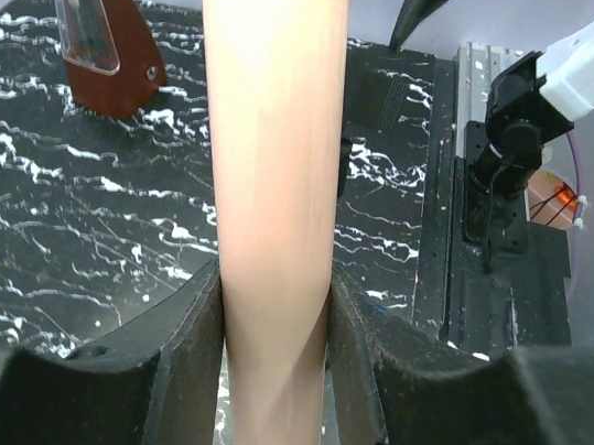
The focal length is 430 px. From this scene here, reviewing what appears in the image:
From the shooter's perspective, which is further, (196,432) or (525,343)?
(525,343)

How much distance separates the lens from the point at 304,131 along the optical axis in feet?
0.324

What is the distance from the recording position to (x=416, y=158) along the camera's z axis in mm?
554

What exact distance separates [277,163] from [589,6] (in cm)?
74.0

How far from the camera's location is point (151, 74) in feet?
1.860

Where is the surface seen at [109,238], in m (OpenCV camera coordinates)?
(-0.200, 0.017, 0.452)

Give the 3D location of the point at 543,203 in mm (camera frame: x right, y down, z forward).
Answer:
(296, -23, 525)

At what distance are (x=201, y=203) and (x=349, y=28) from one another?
16.04 inches

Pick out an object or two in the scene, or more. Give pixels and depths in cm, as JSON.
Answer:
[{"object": "barrel", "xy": [273, 173], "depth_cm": 10.1}]

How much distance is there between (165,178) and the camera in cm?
50.3

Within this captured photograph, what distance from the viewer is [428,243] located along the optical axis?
0.482 metres

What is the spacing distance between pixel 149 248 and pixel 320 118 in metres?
0.387

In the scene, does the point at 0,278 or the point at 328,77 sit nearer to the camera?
the point at 328,77

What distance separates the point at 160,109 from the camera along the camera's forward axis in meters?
0.570

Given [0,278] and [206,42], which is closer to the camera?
[206,42]

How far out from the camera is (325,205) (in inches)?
4.37

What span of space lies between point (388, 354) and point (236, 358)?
66mm

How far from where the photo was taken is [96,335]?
39.2cm
